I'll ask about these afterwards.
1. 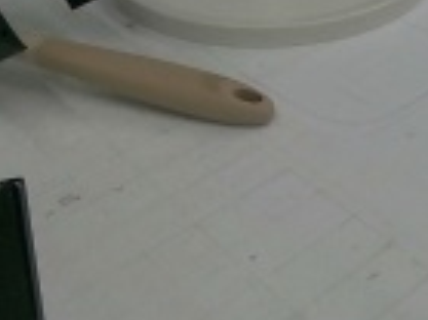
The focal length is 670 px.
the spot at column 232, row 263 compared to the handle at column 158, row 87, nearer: spot at column 232, row 263
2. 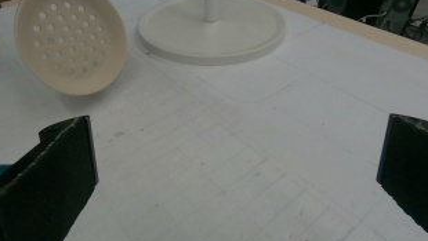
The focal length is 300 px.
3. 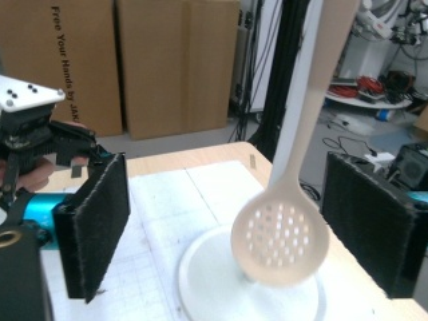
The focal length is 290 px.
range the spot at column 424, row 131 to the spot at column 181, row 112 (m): 1.809
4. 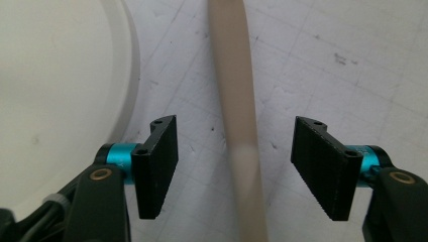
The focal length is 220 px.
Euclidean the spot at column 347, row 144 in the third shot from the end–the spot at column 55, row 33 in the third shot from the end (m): 0.273
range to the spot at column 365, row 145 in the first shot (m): 0.288
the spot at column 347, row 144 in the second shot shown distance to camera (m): 0.262
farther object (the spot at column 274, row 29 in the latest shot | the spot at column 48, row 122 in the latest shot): spot at column 274, row 29 in the latest shot
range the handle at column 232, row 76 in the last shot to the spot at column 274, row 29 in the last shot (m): 0.048
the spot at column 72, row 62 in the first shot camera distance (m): 0.326
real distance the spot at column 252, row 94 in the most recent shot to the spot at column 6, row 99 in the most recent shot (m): 0.148
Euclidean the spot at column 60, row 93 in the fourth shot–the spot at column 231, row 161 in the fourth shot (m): 0.111
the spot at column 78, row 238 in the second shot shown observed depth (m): 0.195
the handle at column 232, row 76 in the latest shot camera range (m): 0.135
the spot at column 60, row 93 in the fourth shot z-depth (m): 0.131
